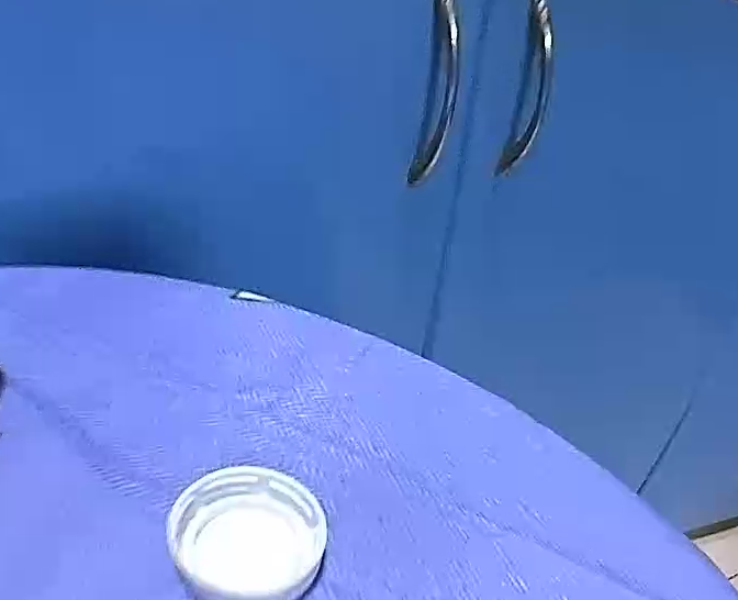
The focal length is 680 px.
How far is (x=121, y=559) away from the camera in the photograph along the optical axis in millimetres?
156

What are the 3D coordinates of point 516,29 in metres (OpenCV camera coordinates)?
(0.078, -0.144, 0.330)

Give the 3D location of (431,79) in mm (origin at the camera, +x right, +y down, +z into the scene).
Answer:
(32, -112, 328)

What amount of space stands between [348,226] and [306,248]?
0.025 m

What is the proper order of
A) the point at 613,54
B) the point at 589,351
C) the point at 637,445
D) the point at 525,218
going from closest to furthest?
1. the point at 613,54
2. the point at 525,218
3. the point at 589,351
4. the point at 637,445

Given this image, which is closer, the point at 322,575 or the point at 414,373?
the point at 322,575

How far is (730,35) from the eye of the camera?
384 millimetres

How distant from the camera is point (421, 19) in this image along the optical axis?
12.05 inches

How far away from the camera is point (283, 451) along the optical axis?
7.67 inches

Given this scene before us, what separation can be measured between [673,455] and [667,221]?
1.203ft

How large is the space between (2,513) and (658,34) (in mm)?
410

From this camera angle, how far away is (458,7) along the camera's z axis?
0.309m

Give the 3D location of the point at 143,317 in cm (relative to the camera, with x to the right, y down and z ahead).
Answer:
(-8.1, 0.5, 23.6)

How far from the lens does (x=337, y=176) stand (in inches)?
13.43

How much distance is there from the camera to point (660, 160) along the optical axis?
0.427 metres

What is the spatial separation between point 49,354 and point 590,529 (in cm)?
18.6

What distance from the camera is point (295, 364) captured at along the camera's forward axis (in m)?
0.226

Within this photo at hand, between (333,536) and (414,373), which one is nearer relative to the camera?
(333,536)

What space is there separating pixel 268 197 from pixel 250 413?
0.154 meters

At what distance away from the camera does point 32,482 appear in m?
0.171

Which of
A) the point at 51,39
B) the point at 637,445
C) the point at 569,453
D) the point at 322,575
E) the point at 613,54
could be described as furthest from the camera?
the point at 637,445

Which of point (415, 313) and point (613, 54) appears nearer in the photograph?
point (613, 54)

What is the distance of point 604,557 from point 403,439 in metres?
0.071
